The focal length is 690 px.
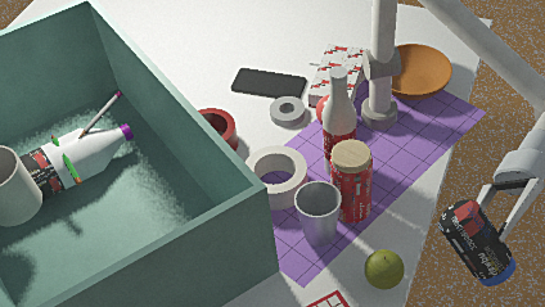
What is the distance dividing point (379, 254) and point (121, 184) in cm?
51.9

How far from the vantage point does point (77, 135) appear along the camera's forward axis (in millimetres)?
1289

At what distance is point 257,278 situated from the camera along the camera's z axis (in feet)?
3.702

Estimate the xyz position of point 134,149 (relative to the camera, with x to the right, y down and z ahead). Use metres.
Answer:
(-0.267, -0.005, 1.376)

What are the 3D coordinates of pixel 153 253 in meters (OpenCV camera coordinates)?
(-0.160, 0.137, 0.939)

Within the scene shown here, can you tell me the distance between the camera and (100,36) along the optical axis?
140.2 cm

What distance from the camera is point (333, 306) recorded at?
1.079 metres

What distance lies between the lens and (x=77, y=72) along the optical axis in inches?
56.10

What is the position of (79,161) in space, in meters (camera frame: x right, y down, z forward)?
(-0.345, 0.017, 1.273)

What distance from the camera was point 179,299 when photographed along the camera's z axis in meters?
1.038

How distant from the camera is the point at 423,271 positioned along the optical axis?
2183mm

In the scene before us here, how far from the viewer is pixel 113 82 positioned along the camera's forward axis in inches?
58.58

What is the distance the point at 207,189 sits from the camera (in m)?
1.257
